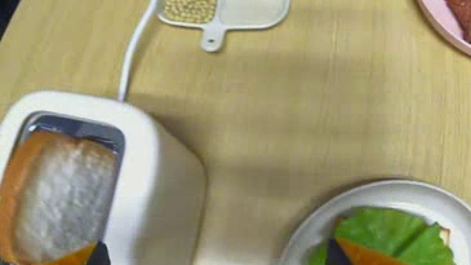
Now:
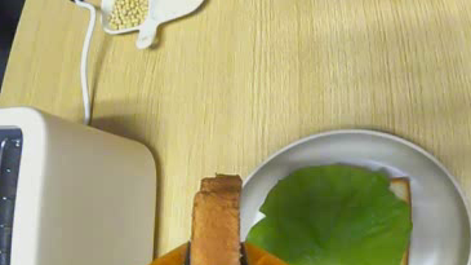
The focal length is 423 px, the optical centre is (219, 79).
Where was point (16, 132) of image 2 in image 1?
[111, 127]
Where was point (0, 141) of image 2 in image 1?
[78, 129]
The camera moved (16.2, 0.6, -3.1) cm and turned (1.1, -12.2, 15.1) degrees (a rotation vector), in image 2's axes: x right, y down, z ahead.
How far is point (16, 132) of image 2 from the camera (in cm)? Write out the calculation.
Same point in image 1: (111, 127)
Lens distortion: too large to triangulate
Estimated depth ≈ 30.1 cm
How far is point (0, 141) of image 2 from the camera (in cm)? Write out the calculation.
Same point in image 1: (78, 129)
Lens distortion: too large to triangulate
Estimated depth ≈ 30.9 cm
